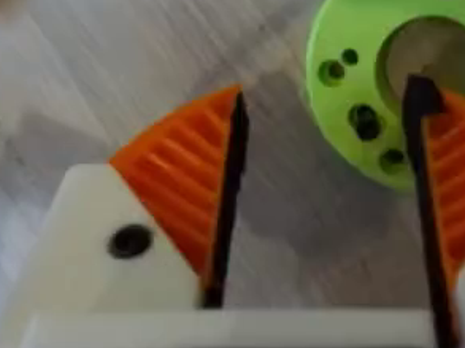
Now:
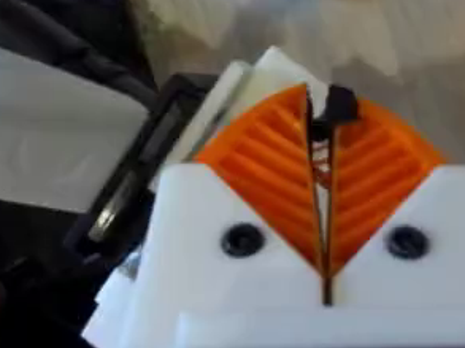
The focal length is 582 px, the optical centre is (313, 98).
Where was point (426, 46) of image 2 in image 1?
[117, 64]
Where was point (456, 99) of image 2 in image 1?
hidden
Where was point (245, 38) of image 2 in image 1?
out of view
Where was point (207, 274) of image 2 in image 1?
on the gripper
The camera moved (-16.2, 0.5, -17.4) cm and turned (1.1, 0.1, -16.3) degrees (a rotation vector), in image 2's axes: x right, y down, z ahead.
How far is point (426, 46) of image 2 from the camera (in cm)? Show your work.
Same point in image 1: (117, 64)
Lens distortion: small
Without the rotation = (117, 64) rotated by (-1.1, -0.1, 16.3) degrees = (132, 21)
Disparity in x = 132 - 426 = -294 px
Pixels from centre = 132 - 313 = -181 px
Depth = (focal length * move right - pixels from centre * move ahead) / disparity = (582 * (-16.2) - (-181) * (-17.4)) / (-294) = (-9428.4 - 3149.4) / (-294) = -12577.8 / (-294) = 42.8 cm
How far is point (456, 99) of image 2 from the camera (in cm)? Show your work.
Same point in image 1: hidden, so can't triangulate
Depth by eye ≈ 42.4 cm
